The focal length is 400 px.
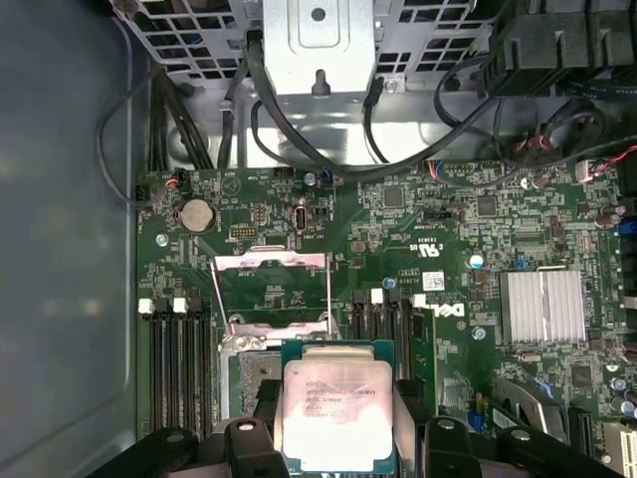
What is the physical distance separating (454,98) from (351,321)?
0.540 feet

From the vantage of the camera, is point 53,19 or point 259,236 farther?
point 259,236

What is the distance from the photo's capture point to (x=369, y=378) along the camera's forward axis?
0.501 feet

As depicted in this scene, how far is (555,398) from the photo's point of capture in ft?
0.775

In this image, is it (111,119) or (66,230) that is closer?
(66,230)

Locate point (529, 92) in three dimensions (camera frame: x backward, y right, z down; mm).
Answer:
(-199, 108, -77)

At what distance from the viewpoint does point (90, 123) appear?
0.671 feet

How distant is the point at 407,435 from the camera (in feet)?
0.400

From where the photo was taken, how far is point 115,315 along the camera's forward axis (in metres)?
0.227

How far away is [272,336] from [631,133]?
24.2 centimetres

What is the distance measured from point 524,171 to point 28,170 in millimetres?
263

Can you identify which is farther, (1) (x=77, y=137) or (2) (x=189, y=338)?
(2) (x=189, y=338)

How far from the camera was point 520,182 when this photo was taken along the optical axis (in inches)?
9.72

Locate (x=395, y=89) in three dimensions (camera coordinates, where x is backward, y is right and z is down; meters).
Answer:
(-0.266, 0.054, -0.104)

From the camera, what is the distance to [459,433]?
0.340ft

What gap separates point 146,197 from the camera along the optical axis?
245 millimetres

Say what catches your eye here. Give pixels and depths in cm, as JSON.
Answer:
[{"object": "cpu", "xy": [337, 409], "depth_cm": 15.1}]
